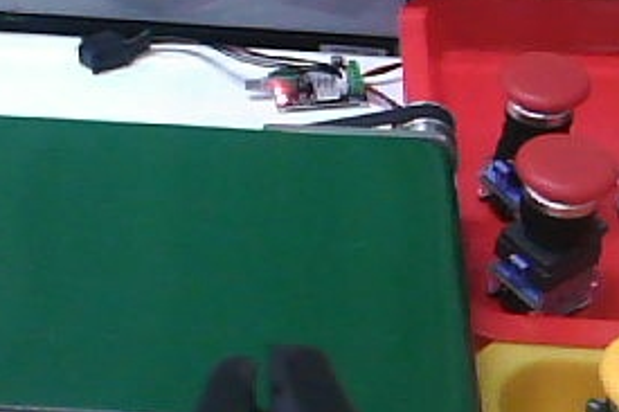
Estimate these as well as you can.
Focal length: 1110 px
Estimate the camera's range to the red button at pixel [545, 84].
0.463 m
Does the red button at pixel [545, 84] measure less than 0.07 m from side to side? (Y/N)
Y
